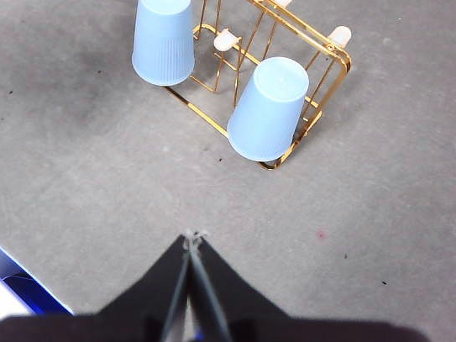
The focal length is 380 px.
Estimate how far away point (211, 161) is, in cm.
50.2
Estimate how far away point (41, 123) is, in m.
0.50
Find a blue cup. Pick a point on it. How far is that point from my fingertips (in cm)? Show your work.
Where the fingertips would meet: pixel (193, 243), depth: about 13.4 cm
Blue cup: pixel (164, 51), depth: about 43.0 cm
Forward = object depth - fingertip depth = 43.0 - 13.4 = 29.6 cm
Right of the fingertips: about -3.4 cm
Down from the fingertips: about -16.0 cm
Distance = sqrt(forward^2 + right^2 + down^2) = sqrt(29.6^2 + (-3.4)^2 + (-16.0)^2) = 33.8 cm
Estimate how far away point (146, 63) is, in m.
0.45
